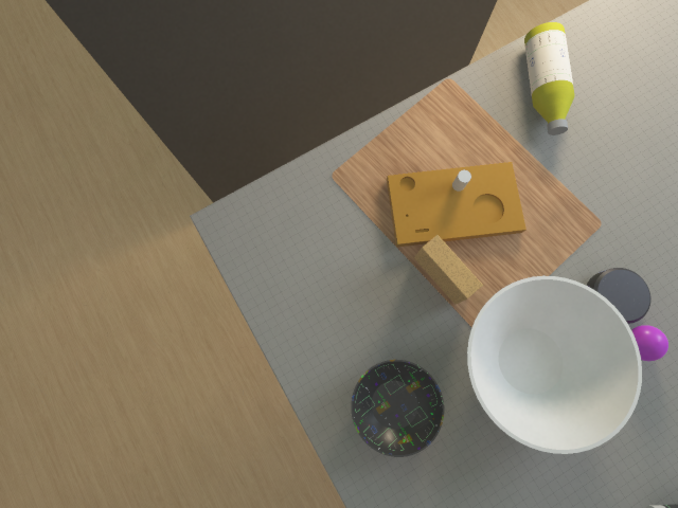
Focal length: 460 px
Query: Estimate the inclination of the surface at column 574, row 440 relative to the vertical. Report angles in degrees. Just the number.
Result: 32
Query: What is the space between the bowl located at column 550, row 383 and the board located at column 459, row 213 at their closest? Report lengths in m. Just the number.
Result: 0.11
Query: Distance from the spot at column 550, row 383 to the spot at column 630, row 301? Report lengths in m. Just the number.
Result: 0.17
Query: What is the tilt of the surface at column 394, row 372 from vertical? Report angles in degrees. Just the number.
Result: 46
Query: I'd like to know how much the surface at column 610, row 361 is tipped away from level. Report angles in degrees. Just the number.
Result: 52
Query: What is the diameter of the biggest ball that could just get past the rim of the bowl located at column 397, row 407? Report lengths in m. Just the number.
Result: 0.13
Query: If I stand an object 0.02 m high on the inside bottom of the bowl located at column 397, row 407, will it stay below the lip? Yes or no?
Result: Yes.
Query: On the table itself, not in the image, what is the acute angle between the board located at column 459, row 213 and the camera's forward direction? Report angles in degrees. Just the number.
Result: 85
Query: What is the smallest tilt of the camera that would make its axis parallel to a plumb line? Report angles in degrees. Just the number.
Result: 13
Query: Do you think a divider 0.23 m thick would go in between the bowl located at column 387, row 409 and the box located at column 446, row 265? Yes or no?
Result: No.
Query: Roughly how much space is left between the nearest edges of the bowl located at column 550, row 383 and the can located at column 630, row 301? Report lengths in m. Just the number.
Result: 0.04
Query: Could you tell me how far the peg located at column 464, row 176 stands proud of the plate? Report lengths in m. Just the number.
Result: 0.04
